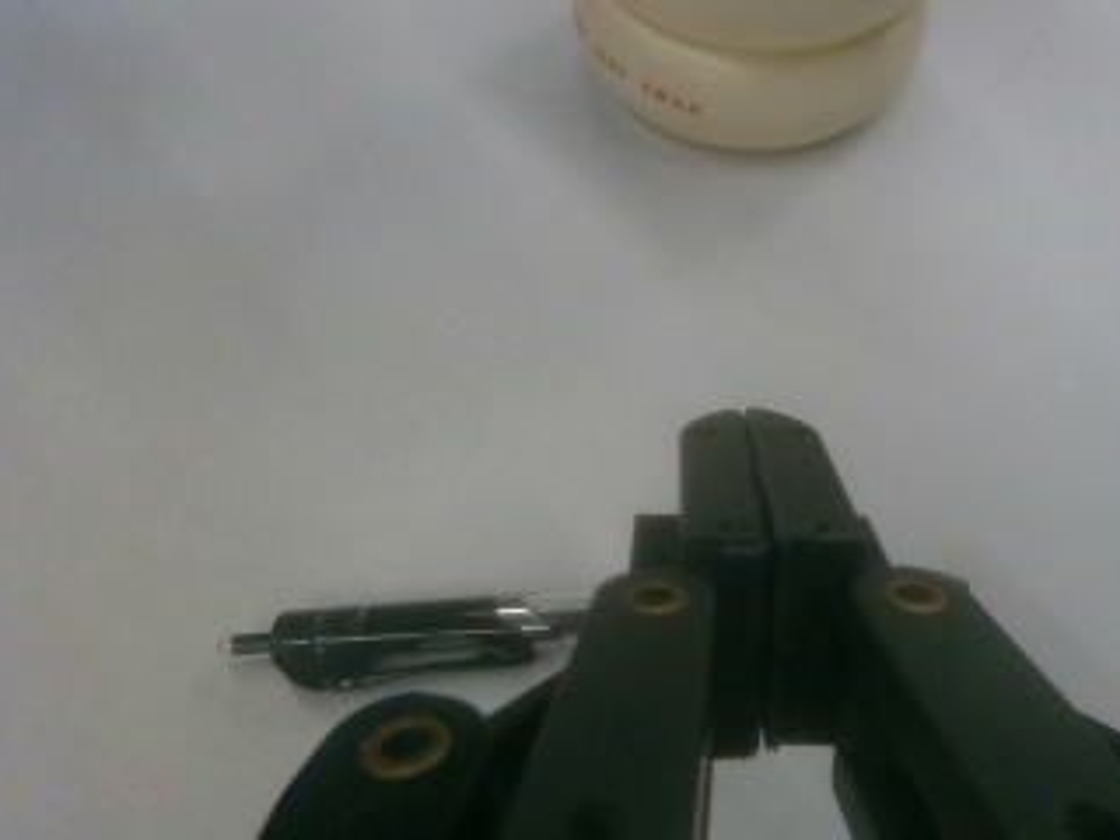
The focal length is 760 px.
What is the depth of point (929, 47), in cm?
24.5
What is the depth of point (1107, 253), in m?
0.208
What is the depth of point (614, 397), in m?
0.183
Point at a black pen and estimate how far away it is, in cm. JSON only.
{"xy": [337, 649], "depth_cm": 14.6}
